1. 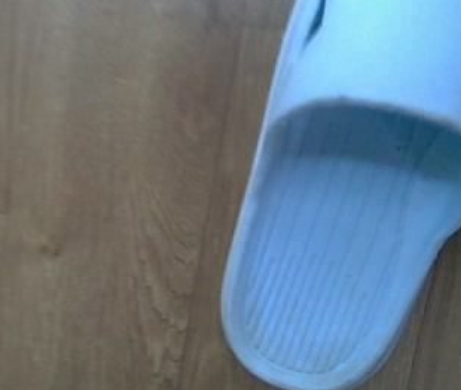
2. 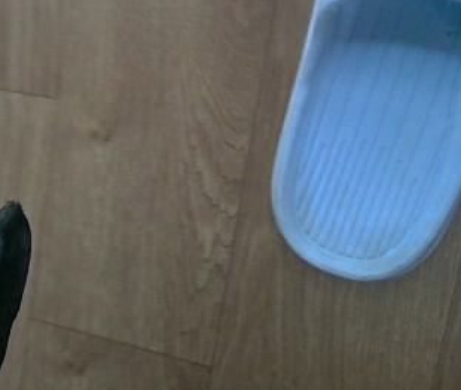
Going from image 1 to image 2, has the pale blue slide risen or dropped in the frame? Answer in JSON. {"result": "risen"}
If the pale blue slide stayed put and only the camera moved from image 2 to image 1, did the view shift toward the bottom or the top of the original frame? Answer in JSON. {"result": "the top"}
